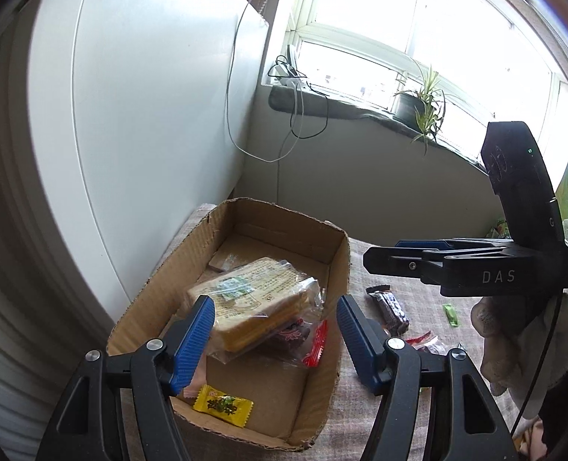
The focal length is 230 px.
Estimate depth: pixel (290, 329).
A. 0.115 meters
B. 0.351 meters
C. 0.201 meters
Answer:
C.
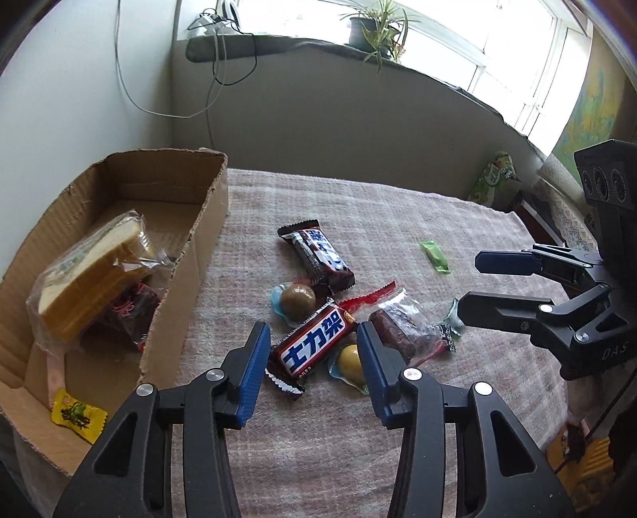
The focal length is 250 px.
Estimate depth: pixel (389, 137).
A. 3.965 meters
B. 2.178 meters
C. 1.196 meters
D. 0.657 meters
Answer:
D.
